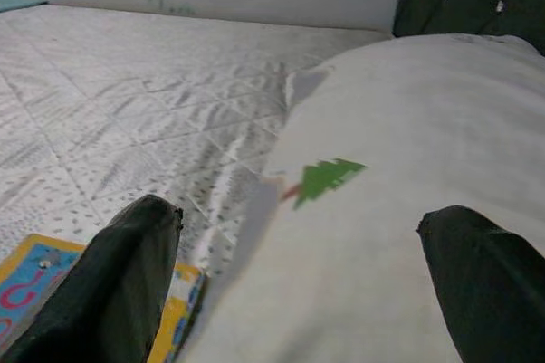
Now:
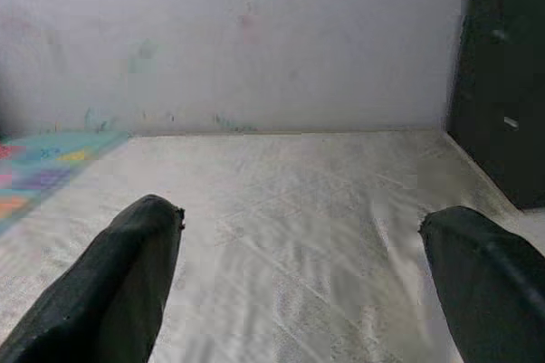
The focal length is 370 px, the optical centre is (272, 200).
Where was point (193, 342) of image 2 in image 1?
[23, 142]
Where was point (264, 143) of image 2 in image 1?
[197, 23]
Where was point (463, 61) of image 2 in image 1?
out of view
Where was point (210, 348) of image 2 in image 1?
[41, 147]
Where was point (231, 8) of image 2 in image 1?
out of view
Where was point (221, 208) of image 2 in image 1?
[120, 58]
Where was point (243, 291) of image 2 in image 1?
[106, 113]
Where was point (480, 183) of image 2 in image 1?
hidden
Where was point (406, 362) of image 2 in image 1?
[259, 175]
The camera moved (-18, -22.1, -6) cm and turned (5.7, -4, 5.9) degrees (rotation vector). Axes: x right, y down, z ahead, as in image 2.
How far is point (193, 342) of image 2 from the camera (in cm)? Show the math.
Same point in image 1: (23, 142)
Lens distortion: small
With the camera's turn undone = (23, 142) rotated by (-5.7, 4, -5.9) degrees = (58, 204)
Disparity in y = 204 − 342 = -138 px
Pixels from centre = 204 − 200 = 4 px
Depth = (focal length × move down − pixels from centre × move ahead) / disparity = (370 × (-22.1) − 4 × (-6)) / (-138) = (-8177 − (-24)) / (-138) = -8153 / (-138) = 59.1 cm
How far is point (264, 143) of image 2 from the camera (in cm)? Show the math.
Same point in image 1: (197, 23)
Lens distortion: small
With the camera's turn undone = (197, 23) rotated by (-5.7, 4, -5.9) degrees = (211, 75)
Disparity in y = 75 − 143 = -68 px
Pixels from centre = 75 − 200 = -125 px
Depth = (focal length × move down − pixels from centre × move ahead) / disparity = (370 × (-22.1) − (-125) × (-6)) / (-68) = (-8177 − 750) / (-68) = -8927 / (-68) = 131.3 cm
